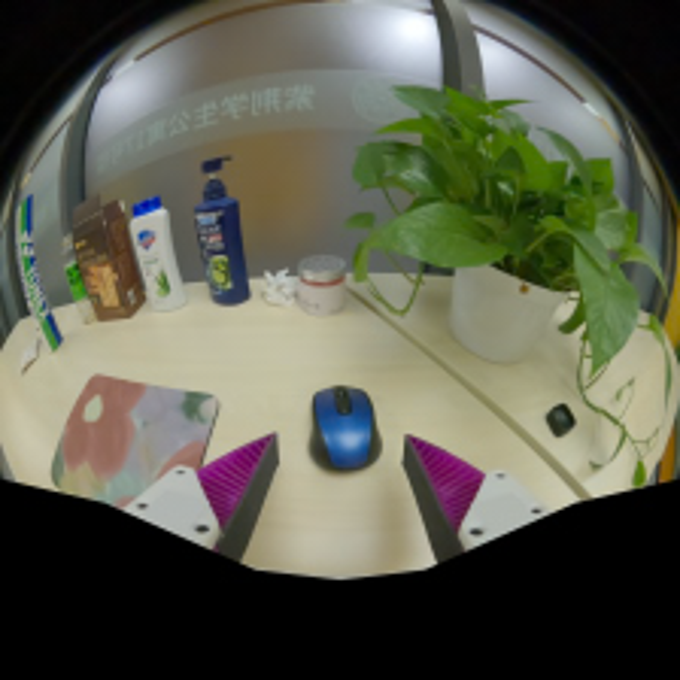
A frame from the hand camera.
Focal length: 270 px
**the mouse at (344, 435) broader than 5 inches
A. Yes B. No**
B.

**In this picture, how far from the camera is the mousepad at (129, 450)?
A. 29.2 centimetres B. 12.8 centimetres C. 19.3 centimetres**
C.

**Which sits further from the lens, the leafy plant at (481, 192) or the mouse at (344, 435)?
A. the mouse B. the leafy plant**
B.

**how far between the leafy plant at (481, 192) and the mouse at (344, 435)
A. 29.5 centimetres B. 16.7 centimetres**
A.

